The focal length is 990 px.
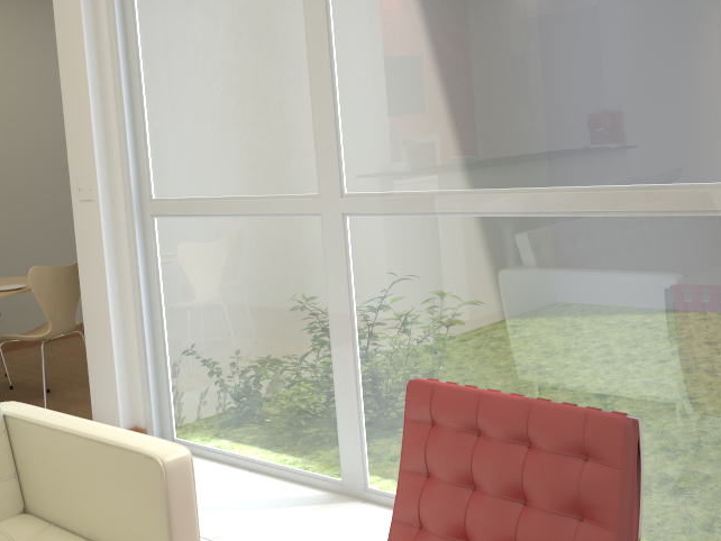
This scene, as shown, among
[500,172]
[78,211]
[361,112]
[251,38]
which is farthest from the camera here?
[78,211]

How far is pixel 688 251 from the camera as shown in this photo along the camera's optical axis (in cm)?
312

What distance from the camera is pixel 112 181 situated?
4.99 metres

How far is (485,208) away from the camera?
357 cm

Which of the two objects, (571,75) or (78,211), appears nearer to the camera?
(571,75)

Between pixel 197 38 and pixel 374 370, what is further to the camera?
pixel 197 38

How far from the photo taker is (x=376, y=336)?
159 inches

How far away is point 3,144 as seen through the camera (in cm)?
784

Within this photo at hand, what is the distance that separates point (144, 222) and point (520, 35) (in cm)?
233

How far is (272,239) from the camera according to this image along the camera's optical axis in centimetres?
436

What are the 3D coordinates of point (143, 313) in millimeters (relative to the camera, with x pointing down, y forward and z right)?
(218, 4974, -1094)

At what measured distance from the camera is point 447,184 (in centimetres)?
368

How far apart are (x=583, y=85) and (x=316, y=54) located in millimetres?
1201

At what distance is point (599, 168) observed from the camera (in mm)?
3273

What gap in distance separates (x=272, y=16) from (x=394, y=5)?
0.67m

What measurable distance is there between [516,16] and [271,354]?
1.90 m

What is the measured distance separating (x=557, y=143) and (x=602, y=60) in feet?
1.03

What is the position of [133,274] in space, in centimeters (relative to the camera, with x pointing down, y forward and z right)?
(2, 498, -115)

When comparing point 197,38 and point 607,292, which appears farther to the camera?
point 197,38

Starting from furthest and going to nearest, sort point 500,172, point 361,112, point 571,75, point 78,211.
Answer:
1. point 78,211
2. point 361,112
3. point 500,172
4. point 571,75

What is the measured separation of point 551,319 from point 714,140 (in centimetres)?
83

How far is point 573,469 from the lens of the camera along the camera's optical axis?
95.4 inches

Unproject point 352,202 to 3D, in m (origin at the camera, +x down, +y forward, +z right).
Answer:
(-0.27, 3.99, -0.03)
